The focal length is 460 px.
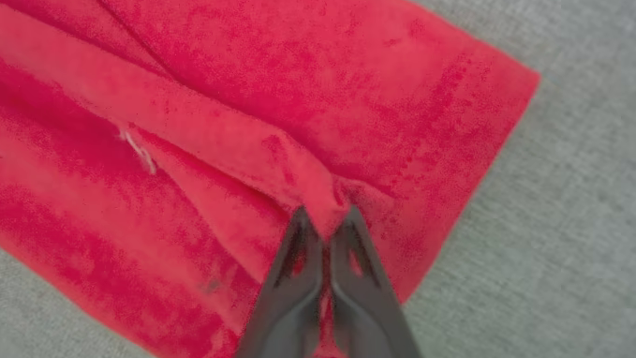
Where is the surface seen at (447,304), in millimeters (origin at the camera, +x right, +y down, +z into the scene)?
(37, 36, 131)

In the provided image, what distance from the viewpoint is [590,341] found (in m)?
0.13

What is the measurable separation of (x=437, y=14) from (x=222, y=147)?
6.8 centimetres

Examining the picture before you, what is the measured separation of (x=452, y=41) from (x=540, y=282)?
0.07 metres

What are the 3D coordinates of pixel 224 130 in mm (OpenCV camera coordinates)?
(-25, -13, 122)

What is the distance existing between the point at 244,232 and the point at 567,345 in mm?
97

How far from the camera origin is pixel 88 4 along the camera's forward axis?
0.13m

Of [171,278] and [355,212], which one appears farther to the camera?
[171,278]

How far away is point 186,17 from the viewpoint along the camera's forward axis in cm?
13.0

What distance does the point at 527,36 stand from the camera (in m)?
0.12

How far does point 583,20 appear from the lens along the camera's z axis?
12.2 cm

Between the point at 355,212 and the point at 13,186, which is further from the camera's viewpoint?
the point at 13,186

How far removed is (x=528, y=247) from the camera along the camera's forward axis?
0.13 m

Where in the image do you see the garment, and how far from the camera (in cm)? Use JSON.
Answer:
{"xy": [97, 93], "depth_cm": 12.7}

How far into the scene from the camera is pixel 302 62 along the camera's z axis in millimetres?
127

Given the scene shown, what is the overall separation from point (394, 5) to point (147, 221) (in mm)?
92

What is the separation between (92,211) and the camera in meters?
0.14
